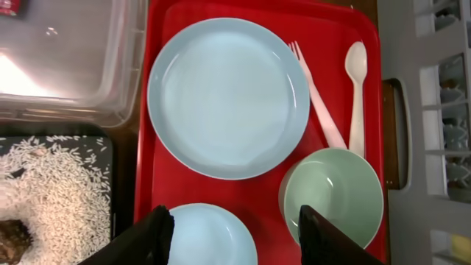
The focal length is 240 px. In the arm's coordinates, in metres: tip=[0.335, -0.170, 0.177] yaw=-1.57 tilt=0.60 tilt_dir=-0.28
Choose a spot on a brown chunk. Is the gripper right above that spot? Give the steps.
Brown chunk: at (13, 235)
Spot straight below the gripper: (204, 180)
Offset right in the image ≈ -0.176 m
Offset up in the image ≈ -0.050 m
Image right, in the arm's axes = (cos(yaw), sin(yaw)) = (cos(-1.57), sin(-1.57)) = (0.001, -1.000)
Image up, in the arm's axes = (-sin(yaw), cos(yaw)) = (1.000, 0.001)
Move = offset right * image right + offset up * image up = -0.176 * (0.001, -1.000) + (-0.050) * (1.000, 0.001) = (-0.050, 0.176) m
Goal = tip + move = (0.335, -0.170) + (-0.050, 0.176) = (0.285, 0.006) m
Distance to move = sqrt((-0.050)^2 + 0.176^2) = 0.183 m
Lined up (within 0.02 m)? 0.183 >= 0.02, so no
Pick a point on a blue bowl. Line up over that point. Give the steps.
Blue bowl: at (210, 239)
Spot straight below the gripper: (204, 180)
Offset right in the image ≈ 0.008 m
Offset up in the image ≈ -0.065 m
Image right, in the arm's axes = (cos(yaw), sin(yaw)) = (cos(-1.57), sin(-1.57)) = (0.001, -1.000)
Image up, in the arm's axes = (-sin(yaw), cos(yaw)) = (1.000, 0.001)
Move = offset right * image right + offset up * image up = 0.008 * (0.001, -1.000) + (-0.065) * (1.000, 0.001) = (-0.065, -0.008) m
Goal = tip + move = (0.335, -0.170) + (-0.065, -0.008) = (0.270, -0.178) m
Distance to move = sqrt((-0.065)^2 + (-0.008)^2) = 0.065 m
Already lined up (within 0.02 m)? 0.065 >= 0.02, so no
